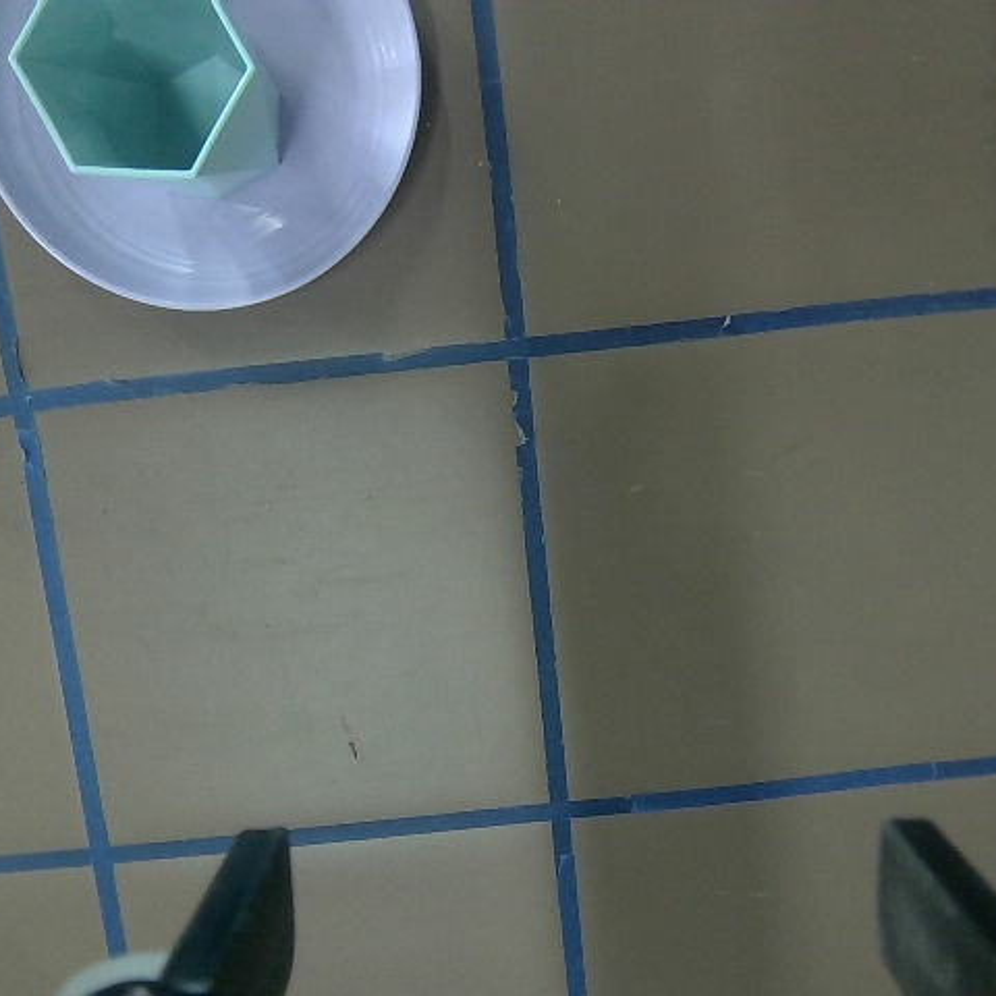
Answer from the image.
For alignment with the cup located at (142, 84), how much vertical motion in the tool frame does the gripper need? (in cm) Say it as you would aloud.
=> Twenty-one centimetres up
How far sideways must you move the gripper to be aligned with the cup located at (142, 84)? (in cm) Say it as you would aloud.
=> Eighteen centimetres left
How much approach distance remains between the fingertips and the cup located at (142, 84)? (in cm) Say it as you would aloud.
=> Twenty-nine centimetres
